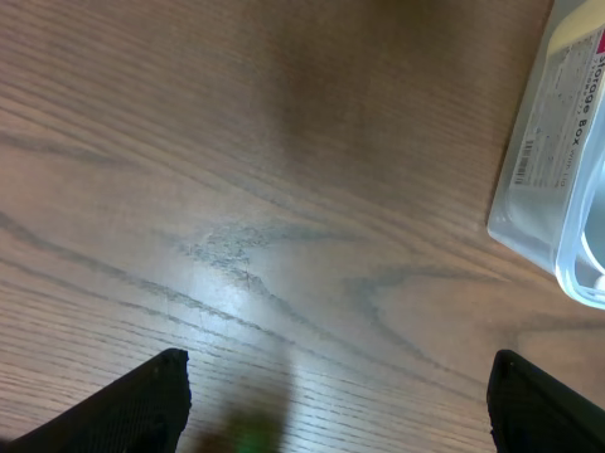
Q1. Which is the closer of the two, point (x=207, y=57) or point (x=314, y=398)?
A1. point (x=207, y=57)

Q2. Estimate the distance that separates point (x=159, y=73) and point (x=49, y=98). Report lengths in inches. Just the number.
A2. 2.5

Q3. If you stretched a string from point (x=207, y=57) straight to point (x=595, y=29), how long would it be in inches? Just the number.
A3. 7.9

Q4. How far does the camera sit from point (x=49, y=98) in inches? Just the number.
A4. 9.6

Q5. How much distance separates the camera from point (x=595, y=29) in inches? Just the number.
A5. 7.0

